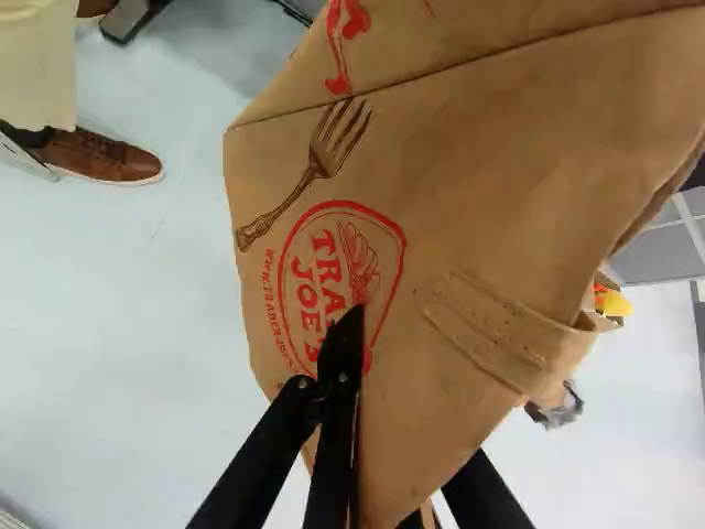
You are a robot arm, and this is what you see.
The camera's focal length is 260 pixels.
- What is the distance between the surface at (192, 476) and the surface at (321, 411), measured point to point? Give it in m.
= 0.768
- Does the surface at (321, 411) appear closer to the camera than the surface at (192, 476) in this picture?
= yep
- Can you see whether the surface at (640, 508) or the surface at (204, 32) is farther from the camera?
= surface at (640, 508)
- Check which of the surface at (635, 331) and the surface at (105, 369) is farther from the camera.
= surface at (635, 331)
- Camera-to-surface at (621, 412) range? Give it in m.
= 2.024
